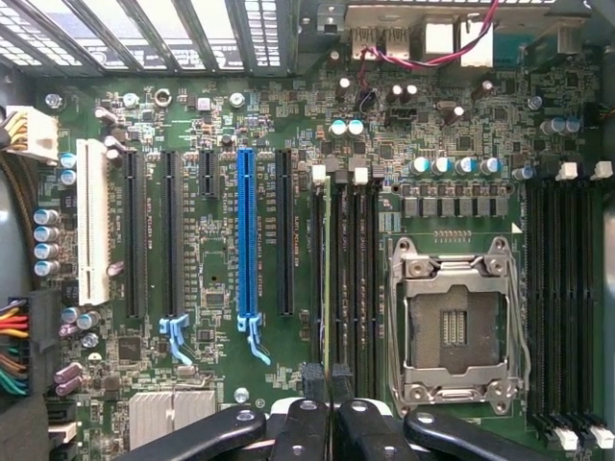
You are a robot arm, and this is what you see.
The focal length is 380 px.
Operator: How far back from the lens is the spot at pixel (252, 262)? Report lengths in centimeters. Return JSON.
Robot: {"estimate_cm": 20.5}
Operator: Can you tell how far the spot at pixel (246, 356) is from the camera? Report lengths in centimeters. Return JSON.
Robot: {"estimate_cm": 21.3}
Operator: Looking at this photo, what's the depth of the spot at pixel (517, 81)? Report lengths in centimeters. Return JSON.
Robot: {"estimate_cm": 21.9}
Operator: how far is the spot at pixel (246, 356) from the spot at pixel (490, 131) in real life
Report lengths in centimeters. Return JSON.
Robot: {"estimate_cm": 19.1}
Operator: Estimate the distance from the camera to the spot at pixel (490, 131). Report lengths in centimeters. Return JSON.
Robot: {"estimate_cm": 21.8}
Operator: What depth would a depth sensor at the camera report for the spot at pixel (402, 311)? Report lengths in centimeters. Return JSON.
Robot: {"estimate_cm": 21.4}
Operator: depth of the spot at pixel (103, 376)
Report lengths in centimeters. Return JSON.
Robot: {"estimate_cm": 20.9}
Operator: Roughly how far is the spot at pixel (103, 376) from the spot at pixel (517, 81) in the actual scene? Report lengths in centimeters. Return JSON.
Robot: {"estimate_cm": 29.1}
